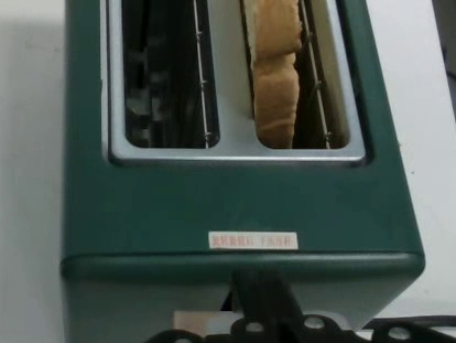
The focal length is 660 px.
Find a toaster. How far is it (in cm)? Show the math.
Position in the image: (177, 199)
Endpoints: (64, 168), (402, 168)
Apparent size = 402 - 64 = 338 px
Real size ≈ 12.2 cm
Distance = focal length * real size / apparent size = 660 * 12.2 / 338 = 23.8 cm
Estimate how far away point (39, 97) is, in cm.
43.6
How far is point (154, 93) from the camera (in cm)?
38.4
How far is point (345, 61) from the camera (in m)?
0.26
